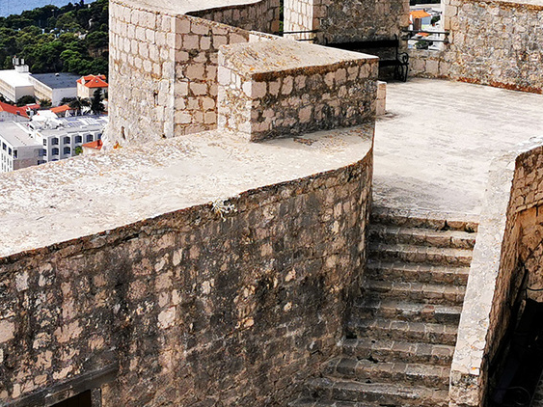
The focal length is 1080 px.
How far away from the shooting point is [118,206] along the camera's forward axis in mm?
7477

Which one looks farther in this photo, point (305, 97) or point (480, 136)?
point (480, 136)

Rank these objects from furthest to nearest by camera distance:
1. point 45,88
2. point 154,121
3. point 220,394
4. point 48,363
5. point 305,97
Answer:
point 45,88
point 154,121
point 305,97
point 220,394
point 48,363

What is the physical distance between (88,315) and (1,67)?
75632mm

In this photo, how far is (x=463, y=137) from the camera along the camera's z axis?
43.1 ft

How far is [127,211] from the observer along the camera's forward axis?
737cm

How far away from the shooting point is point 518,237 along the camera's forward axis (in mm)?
10232

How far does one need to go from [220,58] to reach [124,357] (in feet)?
11.2

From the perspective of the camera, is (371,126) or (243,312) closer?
(243,312)

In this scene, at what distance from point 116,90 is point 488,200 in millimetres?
5208

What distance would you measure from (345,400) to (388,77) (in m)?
8.93

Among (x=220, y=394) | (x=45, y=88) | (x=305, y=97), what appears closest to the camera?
(x=220, y=394)

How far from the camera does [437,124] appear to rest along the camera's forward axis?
13.8 metres

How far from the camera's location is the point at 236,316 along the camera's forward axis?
809 centimetres

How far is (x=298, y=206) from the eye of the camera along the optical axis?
840 centimetres

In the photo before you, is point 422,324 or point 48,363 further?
point 422,324

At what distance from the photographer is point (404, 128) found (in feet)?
44.2

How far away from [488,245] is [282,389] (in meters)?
2.21

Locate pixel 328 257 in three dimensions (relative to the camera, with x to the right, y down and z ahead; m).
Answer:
(0.47, 0.44, 8.86)

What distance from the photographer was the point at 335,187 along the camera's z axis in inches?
344

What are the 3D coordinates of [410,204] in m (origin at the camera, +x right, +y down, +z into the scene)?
(1.35, 0.01, 10.38)

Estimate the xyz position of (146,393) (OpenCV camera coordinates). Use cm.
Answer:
(-84, 129, 758)

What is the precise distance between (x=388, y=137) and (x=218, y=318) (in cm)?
559
